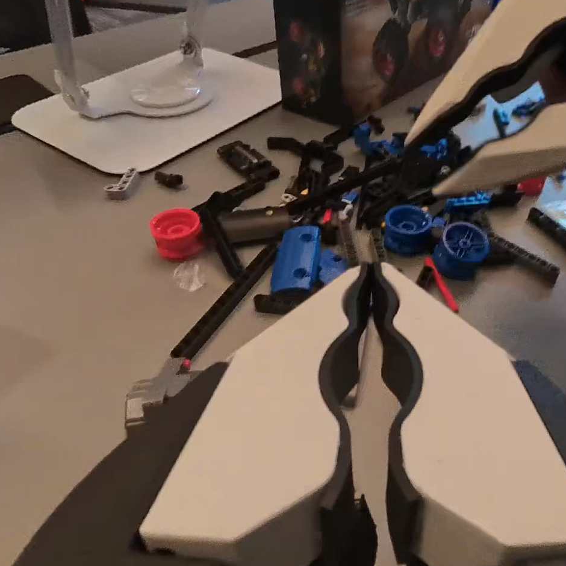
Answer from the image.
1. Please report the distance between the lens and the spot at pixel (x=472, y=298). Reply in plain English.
28.2 centimeters, roughly.
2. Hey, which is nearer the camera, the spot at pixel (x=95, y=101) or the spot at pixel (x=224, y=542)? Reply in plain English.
Pretty sure it's the spot at pixel (x=224, y=542).
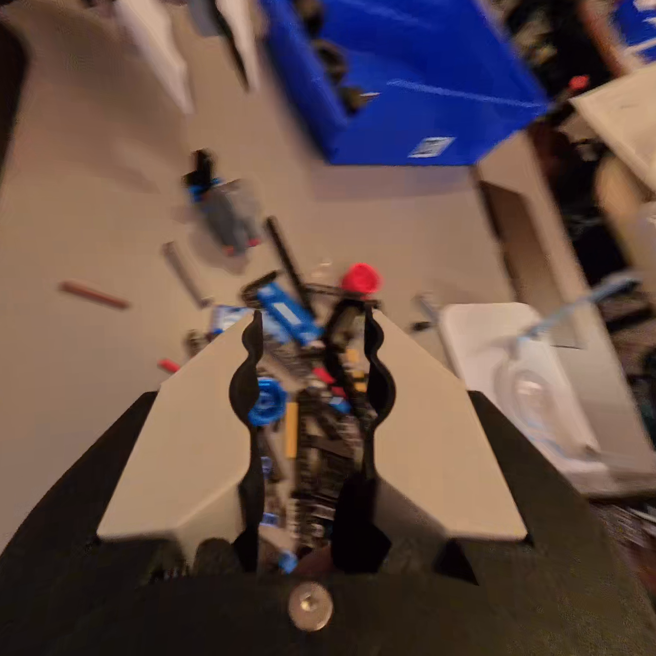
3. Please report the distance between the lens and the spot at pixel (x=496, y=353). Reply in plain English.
40.3 centimeters, roughly.
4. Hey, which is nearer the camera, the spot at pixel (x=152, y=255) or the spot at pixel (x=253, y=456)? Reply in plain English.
Pretty sure it's the spot at pixel (x=253, y=456).
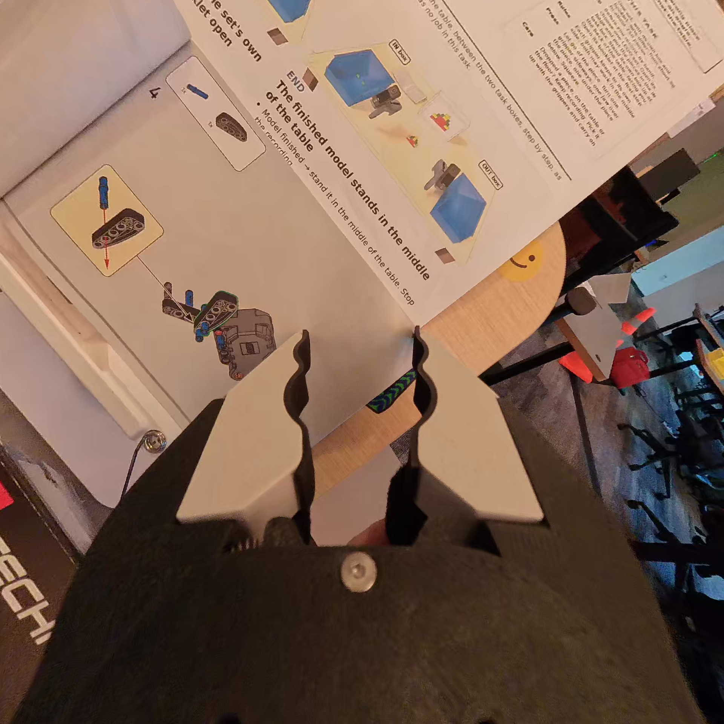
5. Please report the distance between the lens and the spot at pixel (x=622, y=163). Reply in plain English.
15.8 centimeters, roughly.
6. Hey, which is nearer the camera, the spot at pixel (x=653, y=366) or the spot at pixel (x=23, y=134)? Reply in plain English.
Pretty sure it's the spot at pixel (x=23, y=134).
